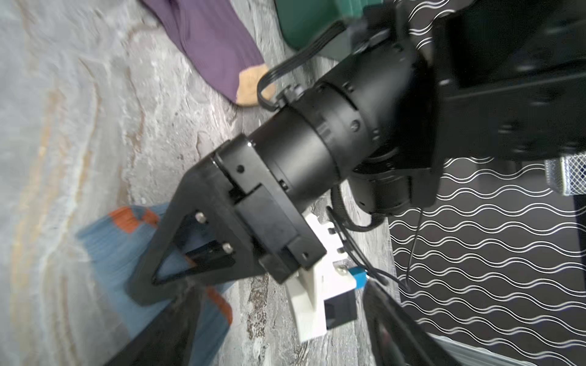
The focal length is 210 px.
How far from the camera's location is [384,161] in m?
0.145

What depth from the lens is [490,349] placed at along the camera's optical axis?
544mm

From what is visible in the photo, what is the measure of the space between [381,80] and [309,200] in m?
0.070

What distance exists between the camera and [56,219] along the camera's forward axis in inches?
4.37

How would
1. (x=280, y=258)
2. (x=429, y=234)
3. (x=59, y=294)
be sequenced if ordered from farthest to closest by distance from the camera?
(x=429, y=234) > (x=59, y=294) > (x=280, y=258)

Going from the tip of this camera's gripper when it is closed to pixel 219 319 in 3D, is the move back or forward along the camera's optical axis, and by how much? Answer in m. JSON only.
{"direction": "forward", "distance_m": 0.037}

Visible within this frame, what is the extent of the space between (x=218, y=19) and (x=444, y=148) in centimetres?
21.2

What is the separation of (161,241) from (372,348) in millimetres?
110

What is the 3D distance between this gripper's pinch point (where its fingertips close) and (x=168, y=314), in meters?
0.045

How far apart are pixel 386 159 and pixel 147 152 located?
0.559 ft

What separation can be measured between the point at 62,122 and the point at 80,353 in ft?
0.400

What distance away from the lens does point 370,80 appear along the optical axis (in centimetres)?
10.6

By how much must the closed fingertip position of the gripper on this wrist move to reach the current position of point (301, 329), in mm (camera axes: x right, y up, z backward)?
(14, -44, -42)

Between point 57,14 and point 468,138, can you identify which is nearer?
point 468,138

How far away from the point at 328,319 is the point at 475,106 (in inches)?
5.39

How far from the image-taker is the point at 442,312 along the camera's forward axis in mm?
596

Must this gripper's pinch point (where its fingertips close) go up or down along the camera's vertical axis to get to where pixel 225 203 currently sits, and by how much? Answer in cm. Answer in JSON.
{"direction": "up", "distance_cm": 3.9}

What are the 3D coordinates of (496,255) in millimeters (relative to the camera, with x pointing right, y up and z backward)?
(532, -180, -509)

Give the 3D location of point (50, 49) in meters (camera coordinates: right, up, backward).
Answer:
(-0.132, 0.068, -0.116)

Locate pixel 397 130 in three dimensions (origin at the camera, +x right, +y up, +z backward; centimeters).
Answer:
(7.4, 2.8, -13.2)

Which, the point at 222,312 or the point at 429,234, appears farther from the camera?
the point at 429,234

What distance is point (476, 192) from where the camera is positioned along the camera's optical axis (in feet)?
1.688

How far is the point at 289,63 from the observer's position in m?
0.136

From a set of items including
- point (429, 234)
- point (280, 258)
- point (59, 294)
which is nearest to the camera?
point (280, 258)

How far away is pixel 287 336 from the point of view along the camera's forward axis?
0.236m

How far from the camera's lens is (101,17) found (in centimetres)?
13.5

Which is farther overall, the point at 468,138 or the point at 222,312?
the point at 222,312
